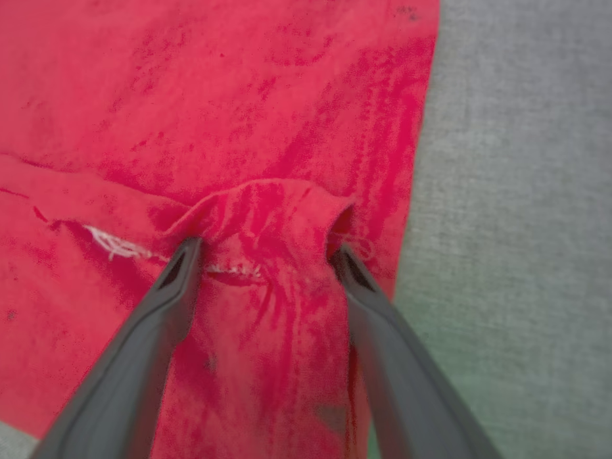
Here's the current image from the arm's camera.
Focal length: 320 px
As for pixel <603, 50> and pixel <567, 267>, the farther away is pixel <603, 50>.
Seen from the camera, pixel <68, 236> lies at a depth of 10.3 centimeters.
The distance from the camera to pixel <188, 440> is 8.8 centimeters.
